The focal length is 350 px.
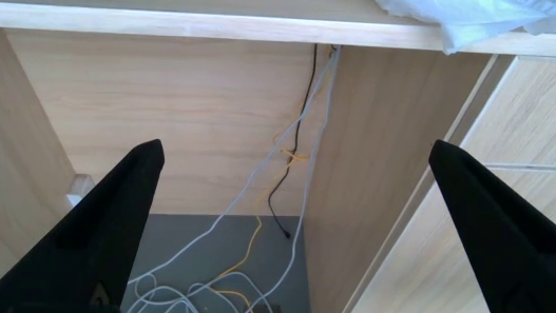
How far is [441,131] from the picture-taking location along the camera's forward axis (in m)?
0.427

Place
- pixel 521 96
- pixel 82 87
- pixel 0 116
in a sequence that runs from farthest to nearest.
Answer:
1. pixel 82 87
2. pixel 0 116
3. pixel 521 96

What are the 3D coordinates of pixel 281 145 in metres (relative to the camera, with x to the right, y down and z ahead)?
(0.013, -0.032, 1.100)

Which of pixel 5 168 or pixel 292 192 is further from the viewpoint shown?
pixel 292 192

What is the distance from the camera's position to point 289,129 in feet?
3.444

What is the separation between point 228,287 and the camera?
46.45 inches

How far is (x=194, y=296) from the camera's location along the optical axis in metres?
1.156

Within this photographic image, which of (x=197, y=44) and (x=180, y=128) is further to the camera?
(x=180, y=128)

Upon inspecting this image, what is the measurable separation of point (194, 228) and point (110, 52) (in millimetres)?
698

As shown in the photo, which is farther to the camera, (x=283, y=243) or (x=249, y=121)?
(x=283, y=243)

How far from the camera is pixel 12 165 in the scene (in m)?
0.866

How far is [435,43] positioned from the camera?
29.9 centimetres

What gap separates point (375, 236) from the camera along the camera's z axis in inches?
24.64

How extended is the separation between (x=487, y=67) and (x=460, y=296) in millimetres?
496

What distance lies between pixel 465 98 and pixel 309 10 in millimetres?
207

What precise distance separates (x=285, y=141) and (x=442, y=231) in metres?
0.628

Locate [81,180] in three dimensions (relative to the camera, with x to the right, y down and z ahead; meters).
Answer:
(-0.644, 0.080, 1.149)

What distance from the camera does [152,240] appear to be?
1.279 m

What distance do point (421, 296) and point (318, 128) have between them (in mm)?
536

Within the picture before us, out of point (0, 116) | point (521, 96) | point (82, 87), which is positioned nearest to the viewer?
point (521, 96)

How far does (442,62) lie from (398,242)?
0.276 meters

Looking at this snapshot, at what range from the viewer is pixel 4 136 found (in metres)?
0.839

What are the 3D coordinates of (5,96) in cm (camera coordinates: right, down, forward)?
(-65.4, -14.5, 84.0)
